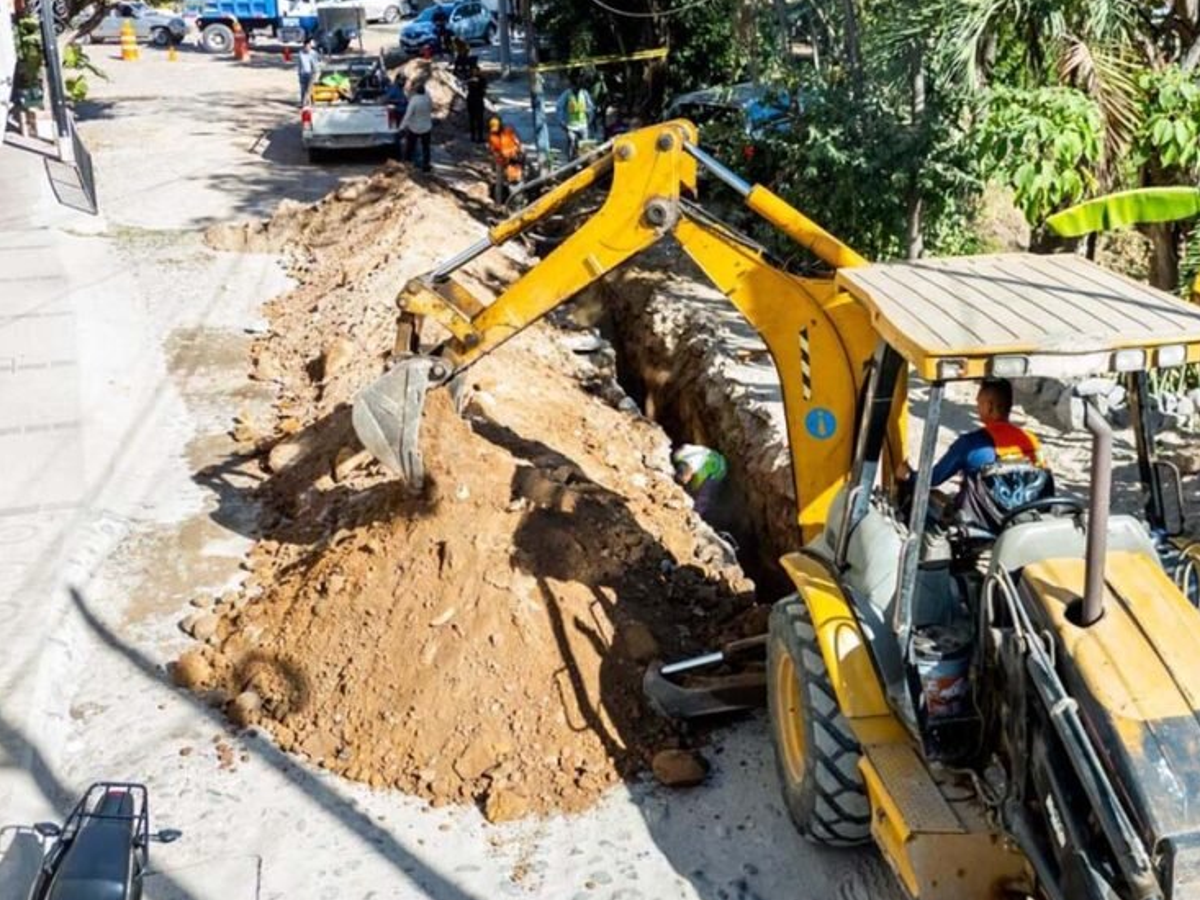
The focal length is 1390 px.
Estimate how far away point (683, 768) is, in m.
6.867
